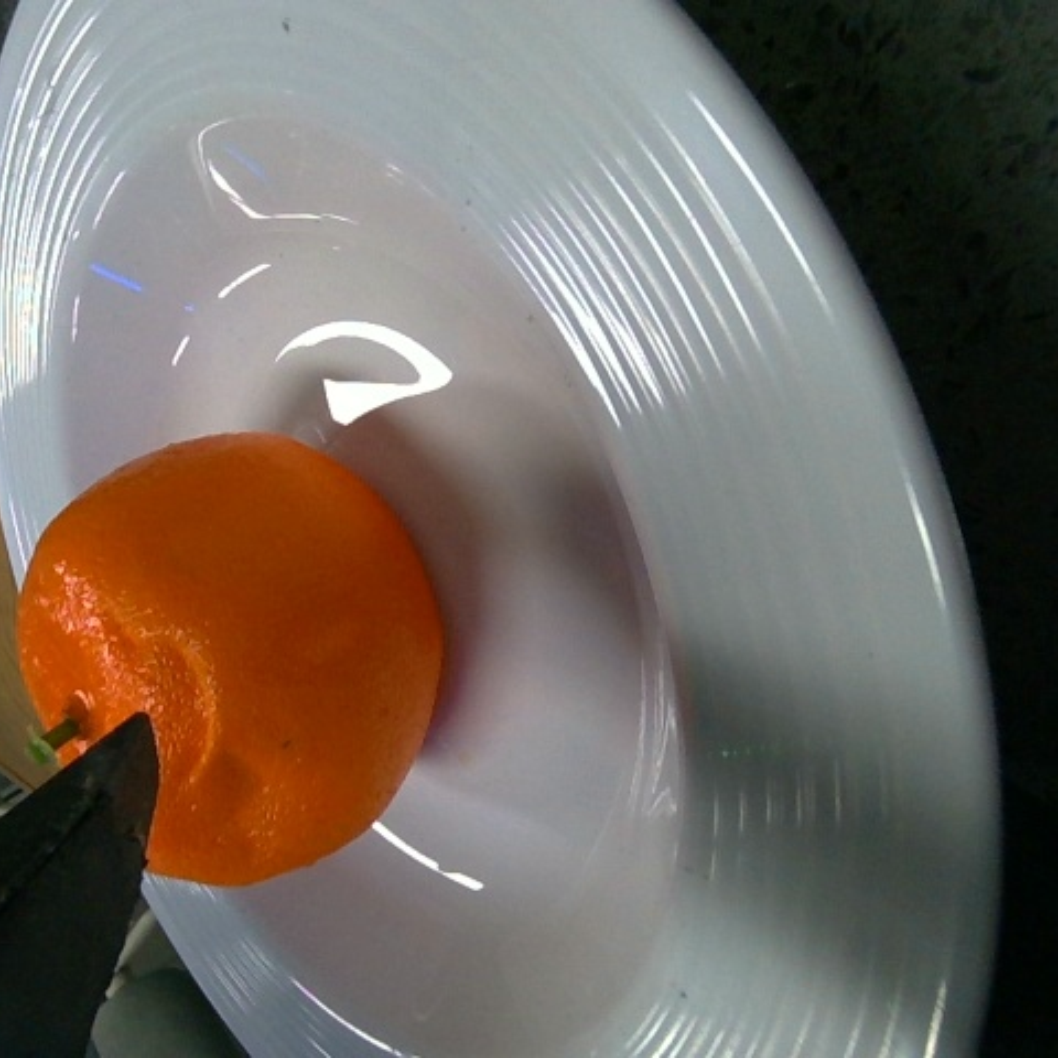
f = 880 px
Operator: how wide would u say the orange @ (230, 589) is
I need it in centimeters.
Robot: about 5.9 cm
